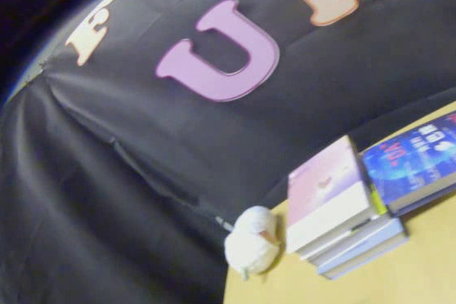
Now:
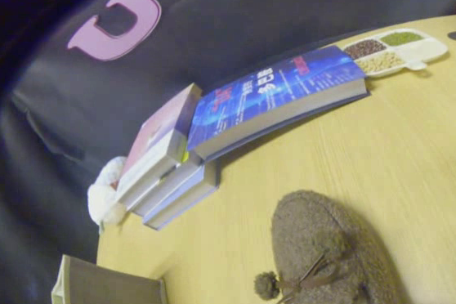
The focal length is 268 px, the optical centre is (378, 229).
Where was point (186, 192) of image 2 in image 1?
[379, 243]
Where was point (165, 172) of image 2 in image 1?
[358, 224]
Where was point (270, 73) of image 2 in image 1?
[434, 130]
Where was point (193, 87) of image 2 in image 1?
[347, 139]
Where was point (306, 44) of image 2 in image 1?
[431, 99]
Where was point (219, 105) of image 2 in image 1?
[398, 160]
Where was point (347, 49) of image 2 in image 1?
out of view
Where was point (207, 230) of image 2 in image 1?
[406, 278]
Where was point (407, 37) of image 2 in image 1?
out of view
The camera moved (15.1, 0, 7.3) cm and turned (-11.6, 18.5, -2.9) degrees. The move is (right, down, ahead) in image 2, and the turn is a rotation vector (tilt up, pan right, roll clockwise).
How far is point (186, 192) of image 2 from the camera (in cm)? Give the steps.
Match in image 1: (379, 243)
Lens distortion: too large to triangulate
Depth by eye ≈ 32.0 cm
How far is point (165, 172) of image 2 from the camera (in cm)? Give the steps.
Match in image 1: (358, 224)
Lens distortion: too large to triangulate
Depth by eye ≈ 28.6 cm
